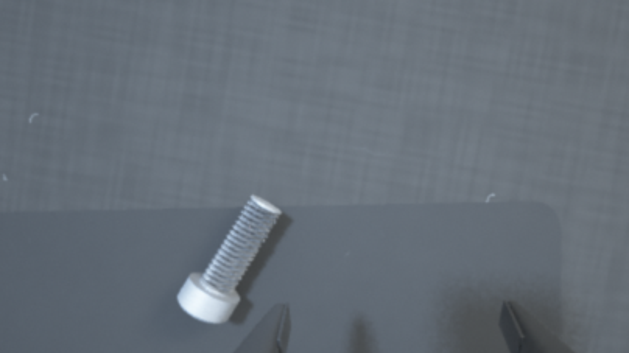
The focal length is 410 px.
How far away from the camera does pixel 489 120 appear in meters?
0.191

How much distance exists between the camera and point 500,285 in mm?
185

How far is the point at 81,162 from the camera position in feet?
0.701

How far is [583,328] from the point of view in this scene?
7.06 inches

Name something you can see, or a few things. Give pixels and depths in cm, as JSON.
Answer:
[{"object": "bolt", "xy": [228, 265], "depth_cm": 18.3}]

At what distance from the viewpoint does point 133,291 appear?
0.677 feet

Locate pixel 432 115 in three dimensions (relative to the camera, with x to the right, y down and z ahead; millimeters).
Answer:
(58, -28, 195)

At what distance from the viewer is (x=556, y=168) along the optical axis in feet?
0.610

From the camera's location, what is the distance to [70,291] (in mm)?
210

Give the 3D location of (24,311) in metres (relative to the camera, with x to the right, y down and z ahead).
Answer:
(-0.140, 0.068, 0.212)

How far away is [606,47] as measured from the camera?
187 millimetres
